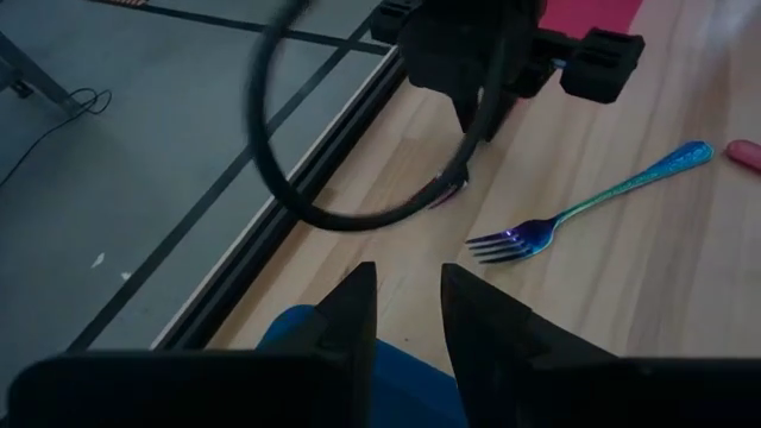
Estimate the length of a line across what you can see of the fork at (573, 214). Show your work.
True span ≈ 19.4 cm
Opposite edges: (477, 258), (712, 152)
Span in pixels = √((712 − 477)² + (258 − 152)²) = 258 px
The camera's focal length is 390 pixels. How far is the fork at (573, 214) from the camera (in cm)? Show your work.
Distance from the camera = focal length × true span / span in pixels = 390 × 19.4 / 258 = 29.3 cm
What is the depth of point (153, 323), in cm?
126.2
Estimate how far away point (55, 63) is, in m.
2.428
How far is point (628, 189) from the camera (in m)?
0.281
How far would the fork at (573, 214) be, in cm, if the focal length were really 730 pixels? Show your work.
Distance from the camera = focal length × true span / span in pixels = 730 × 19.4 / 258 = 54.9 cm
